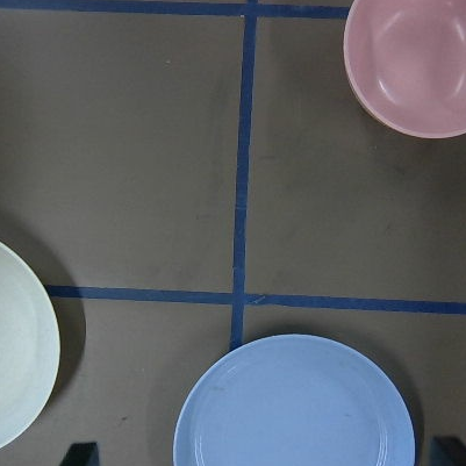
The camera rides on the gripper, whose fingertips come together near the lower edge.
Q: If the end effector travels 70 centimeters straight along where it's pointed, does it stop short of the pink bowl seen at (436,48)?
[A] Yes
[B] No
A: B
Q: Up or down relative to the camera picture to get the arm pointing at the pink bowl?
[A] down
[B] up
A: B
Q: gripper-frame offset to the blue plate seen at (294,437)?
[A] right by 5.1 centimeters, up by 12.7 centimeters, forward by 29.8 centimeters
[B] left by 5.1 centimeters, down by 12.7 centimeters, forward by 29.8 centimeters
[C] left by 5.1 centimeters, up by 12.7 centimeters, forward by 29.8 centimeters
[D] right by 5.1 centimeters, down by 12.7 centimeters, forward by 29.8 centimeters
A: D
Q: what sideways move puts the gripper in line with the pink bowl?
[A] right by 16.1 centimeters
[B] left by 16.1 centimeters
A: A
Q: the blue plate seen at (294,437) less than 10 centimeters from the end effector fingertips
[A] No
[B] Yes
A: A
